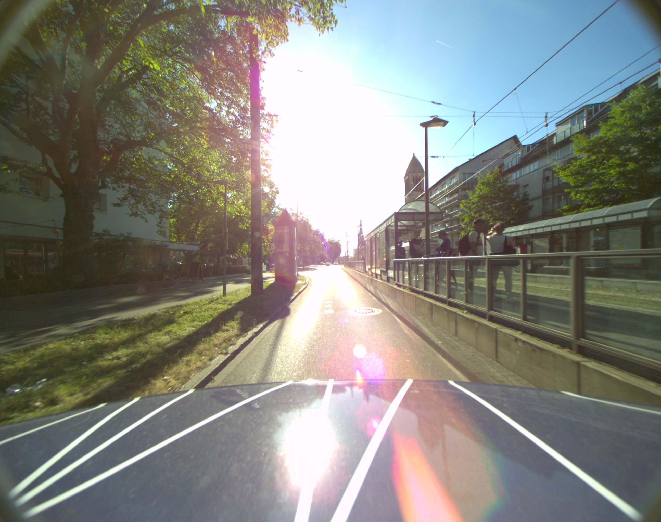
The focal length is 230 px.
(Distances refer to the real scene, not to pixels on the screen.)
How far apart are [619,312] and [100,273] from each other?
52.1 feet

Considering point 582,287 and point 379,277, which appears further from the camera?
point 379,277

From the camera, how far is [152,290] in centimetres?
1108

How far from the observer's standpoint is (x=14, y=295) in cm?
653

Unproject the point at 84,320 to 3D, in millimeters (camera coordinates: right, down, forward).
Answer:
(-6189, 1412, 5805)

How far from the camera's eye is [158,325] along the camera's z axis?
5.27 m

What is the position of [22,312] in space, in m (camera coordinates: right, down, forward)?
(-8.51, 1.35, 6.38)

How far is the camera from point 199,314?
6755mm

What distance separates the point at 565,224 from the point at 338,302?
39.2ft

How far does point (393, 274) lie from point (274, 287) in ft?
25.3

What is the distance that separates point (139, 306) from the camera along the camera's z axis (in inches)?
296

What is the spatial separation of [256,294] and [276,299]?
0.89m

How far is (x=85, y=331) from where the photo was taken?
4862 mm

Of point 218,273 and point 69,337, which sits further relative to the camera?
point 218,273

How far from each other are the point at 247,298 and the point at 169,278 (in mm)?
7927

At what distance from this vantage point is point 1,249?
10.9 meters

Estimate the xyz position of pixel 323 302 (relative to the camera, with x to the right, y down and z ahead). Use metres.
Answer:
(-0.35, 1.58, 9.44)

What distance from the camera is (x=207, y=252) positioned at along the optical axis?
64.2 feet

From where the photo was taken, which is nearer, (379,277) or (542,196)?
(379,277)

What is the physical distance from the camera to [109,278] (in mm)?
8988

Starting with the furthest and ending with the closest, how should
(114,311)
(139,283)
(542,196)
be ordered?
1. (542,196)
2. (139,283)
3. (114,311)

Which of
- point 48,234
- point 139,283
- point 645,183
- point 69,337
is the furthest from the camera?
point 645,183

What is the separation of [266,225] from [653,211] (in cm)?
3335
